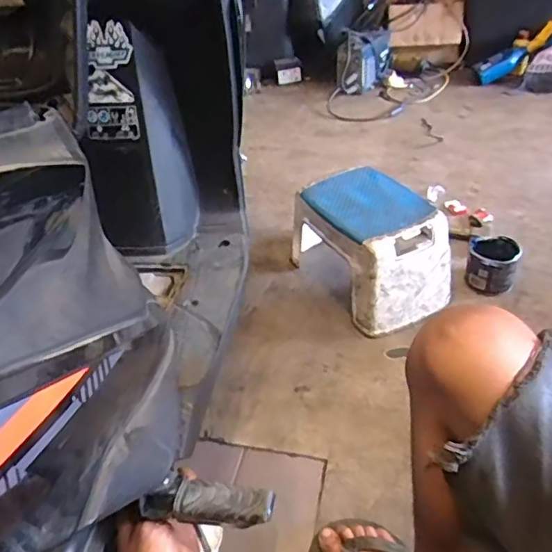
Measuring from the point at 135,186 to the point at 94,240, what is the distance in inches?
17.45

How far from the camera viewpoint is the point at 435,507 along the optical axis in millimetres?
506

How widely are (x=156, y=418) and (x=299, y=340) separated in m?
0.685

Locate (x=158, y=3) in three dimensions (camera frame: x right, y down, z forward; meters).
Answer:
(-0.161, -0.375, 0.738)

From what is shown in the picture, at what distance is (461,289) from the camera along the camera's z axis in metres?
1.171

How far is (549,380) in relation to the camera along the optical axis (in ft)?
1.335

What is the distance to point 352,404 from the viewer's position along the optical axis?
0.976 m

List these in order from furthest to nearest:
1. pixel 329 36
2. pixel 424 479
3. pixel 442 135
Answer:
pixel 329 36, pixel 442 135, pixel 424 479

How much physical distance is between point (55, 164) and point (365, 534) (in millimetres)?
621

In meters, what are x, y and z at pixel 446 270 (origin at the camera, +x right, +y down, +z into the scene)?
(0.348, -0.012, 1.095)

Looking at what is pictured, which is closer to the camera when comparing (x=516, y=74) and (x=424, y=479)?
(x=424, y=479)

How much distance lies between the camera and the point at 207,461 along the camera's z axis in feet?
2.999

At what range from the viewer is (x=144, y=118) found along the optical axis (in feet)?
2.683

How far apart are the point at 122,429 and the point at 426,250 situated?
30.30 inches

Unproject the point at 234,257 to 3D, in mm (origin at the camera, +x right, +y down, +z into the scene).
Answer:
(-67, -30, 867)

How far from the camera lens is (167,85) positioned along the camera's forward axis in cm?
83.1

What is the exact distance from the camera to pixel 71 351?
1.084 ft

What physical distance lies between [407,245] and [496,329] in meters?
0.601

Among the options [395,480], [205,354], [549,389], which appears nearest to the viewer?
[549,389]

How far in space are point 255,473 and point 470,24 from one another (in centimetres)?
242.5

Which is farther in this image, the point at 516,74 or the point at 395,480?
the point at 516,74

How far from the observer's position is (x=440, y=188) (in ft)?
4.832

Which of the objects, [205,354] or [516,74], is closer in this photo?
[205,354]
